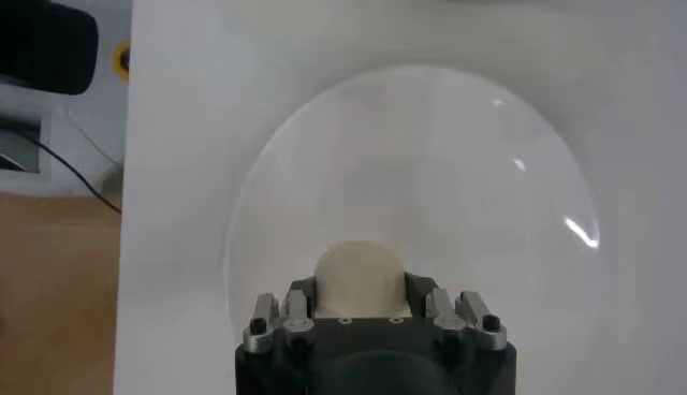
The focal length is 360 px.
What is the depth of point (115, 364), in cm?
26.7
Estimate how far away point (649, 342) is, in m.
0.357
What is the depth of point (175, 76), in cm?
27.5
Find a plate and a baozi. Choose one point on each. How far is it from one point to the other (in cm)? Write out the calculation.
Plate: pixel (429, 161), depth: about 30.5 cm
Baozi: pixel (360, 266), depth: about 22.8 cm
Gap in the image plane: about 9.8 cm
Depth gap = 30.5 - 22.8 = 7.7 cm
Straight-line distance = sqrt(gap in the image plane^2 + depth gap^2) = sqrt(9.8^2 + 7.7^2) = 12.5 cm
